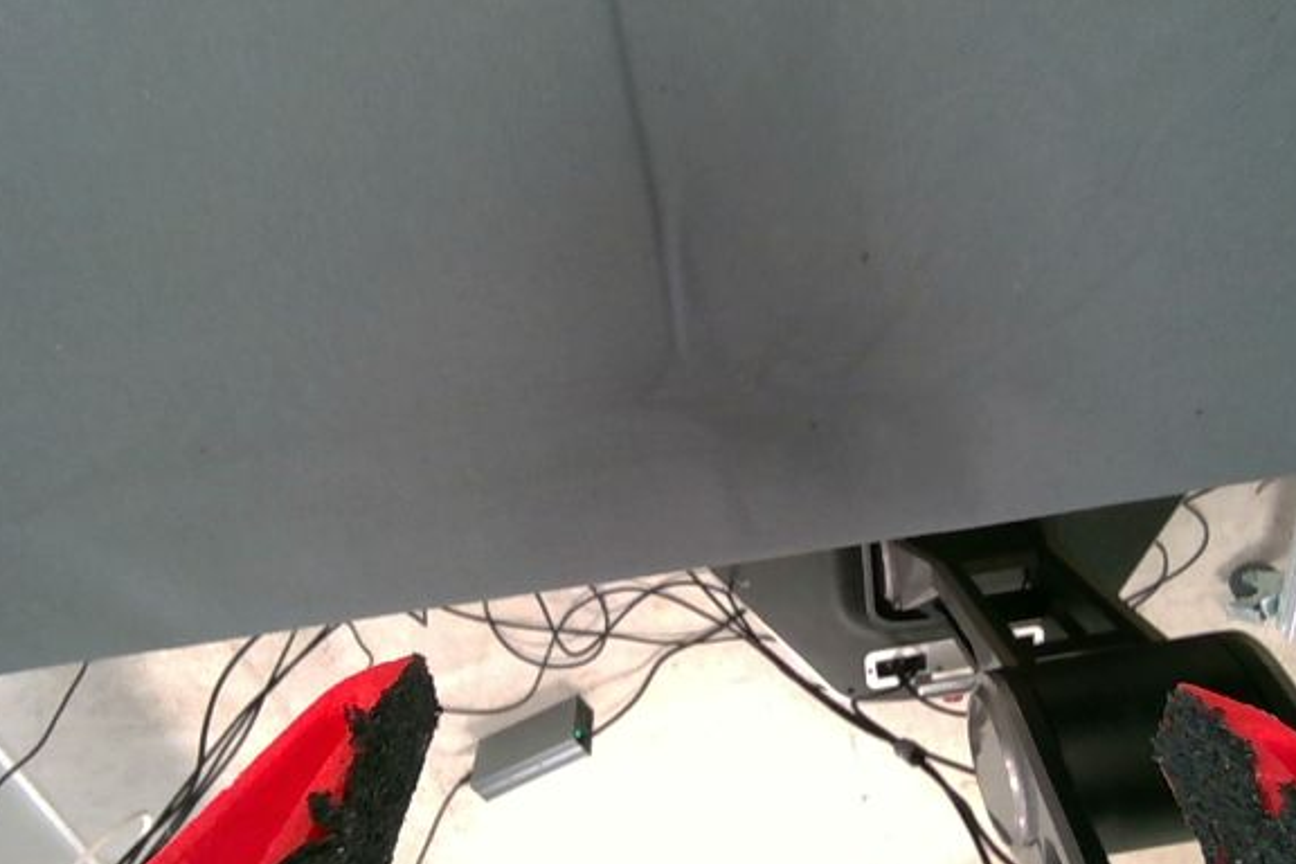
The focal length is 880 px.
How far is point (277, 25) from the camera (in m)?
0.174
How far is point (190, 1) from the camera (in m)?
0.171
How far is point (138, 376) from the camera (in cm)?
20.9
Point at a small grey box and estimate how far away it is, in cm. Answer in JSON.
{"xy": [532, 748], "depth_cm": 141.6}
